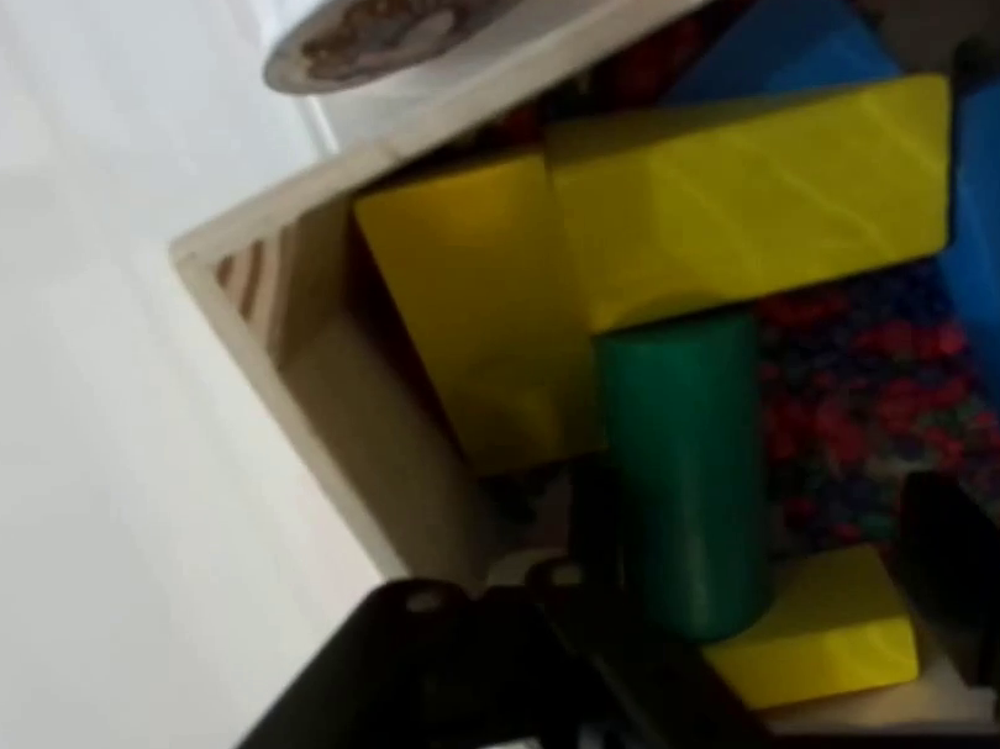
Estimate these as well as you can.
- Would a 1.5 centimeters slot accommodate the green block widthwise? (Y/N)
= N.
